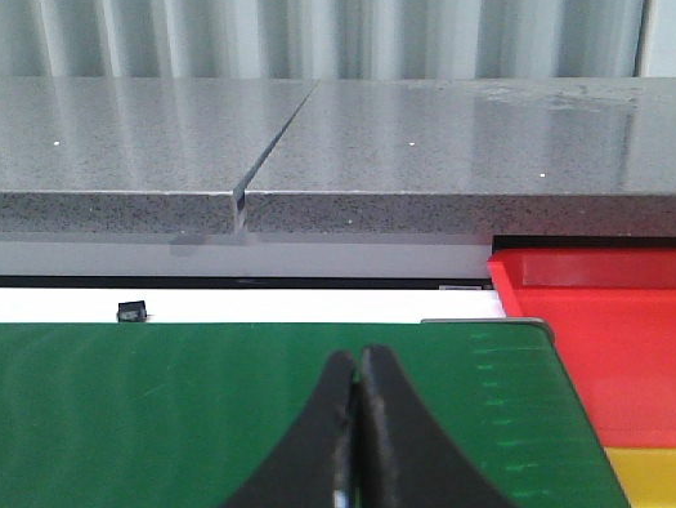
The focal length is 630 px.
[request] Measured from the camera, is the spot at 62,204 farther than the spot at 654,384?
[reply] yes
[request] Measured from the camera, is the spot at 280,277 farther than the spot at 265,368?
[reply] yes
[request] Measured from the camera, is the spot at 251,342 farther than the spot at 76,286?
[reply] no
